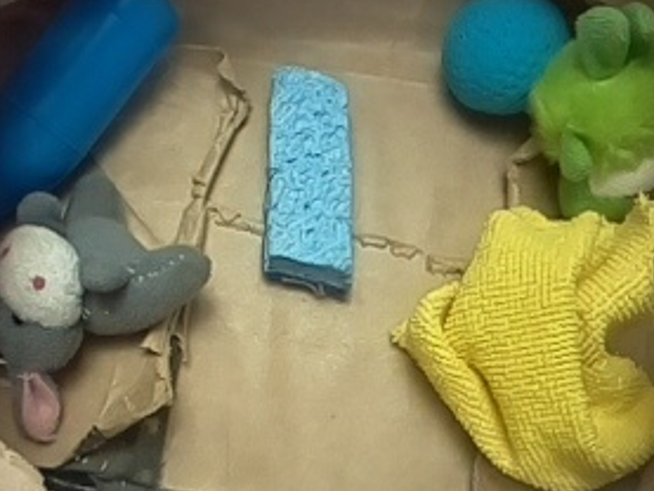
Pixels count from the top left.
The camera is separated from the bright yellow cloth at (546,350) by 22.1 cm.
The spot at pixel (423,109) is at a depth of 28.7 cm.
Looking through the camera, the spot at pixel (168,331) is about 24.1 cm away.
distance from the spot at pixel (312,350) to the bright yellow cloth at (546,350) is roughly 7.5 cm
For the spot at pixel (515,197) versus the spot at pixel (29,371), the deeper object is the spot at pixel (515,197).
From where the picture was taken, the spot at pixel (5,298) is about 21.2 cm away.
